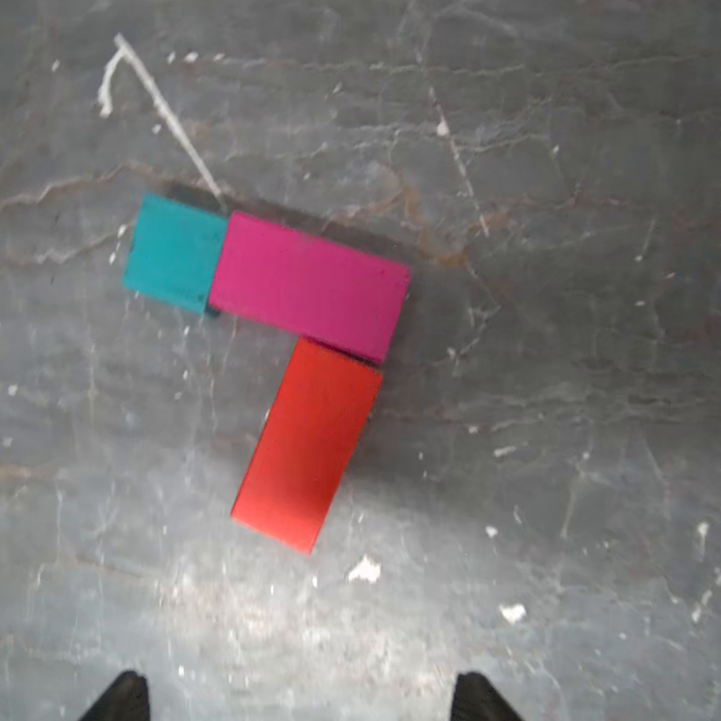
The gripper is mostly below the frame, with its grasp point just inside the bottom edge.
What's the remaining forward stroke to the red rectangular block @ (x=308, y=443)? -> Around 72 millimetres forward.
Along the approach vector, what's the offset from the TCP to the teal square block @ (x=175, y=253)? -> 100 millimetres in the pointing direction.
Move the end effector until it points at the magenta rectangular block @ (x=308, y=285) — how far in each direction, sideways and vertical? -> 3 millimetres to the left and 56 millimetres up.
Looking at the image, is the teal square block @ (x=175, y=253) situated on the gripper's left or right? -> My answer: left.
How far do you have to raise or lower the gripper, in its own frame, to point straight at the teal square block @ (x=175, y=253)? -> The gripper should go 63 millimetres up.
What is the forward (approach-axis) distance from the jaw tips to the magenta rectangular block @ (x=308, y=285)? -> 91 millimetres or so.
